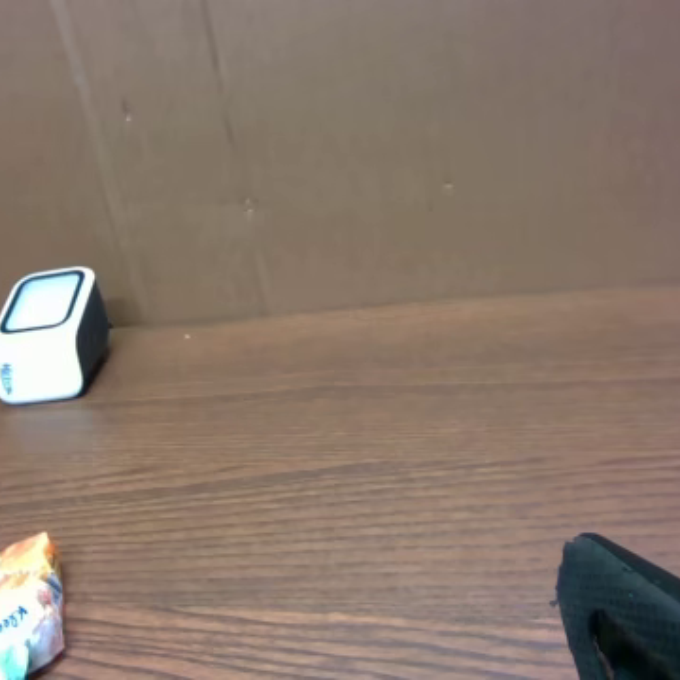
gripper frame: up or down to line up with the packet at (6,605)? down
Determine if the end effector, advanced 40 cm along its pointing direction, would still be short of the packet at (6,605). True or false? False
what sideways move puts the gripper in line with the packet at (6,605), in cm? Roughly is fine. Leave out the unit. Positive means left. +13
